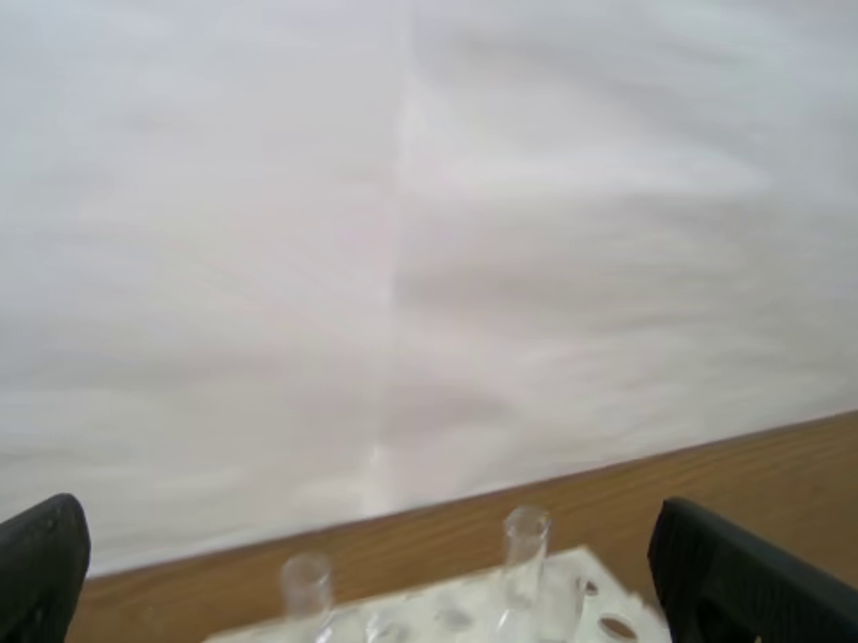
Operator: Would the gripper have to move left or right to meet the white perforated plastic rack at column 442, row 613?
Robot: right
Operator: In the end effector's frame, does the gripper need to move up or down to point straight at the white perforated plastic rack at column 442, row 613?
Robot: down
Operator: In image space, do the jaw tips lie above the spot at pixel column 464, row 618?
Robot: yes
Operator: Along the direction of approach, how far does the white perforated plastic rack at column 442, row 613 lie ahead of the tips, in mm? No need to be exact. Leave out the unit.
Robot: 158
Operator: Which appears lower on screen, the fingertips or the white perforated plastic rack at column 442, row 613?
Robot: the white perforated plastic rack at column 442, row 613
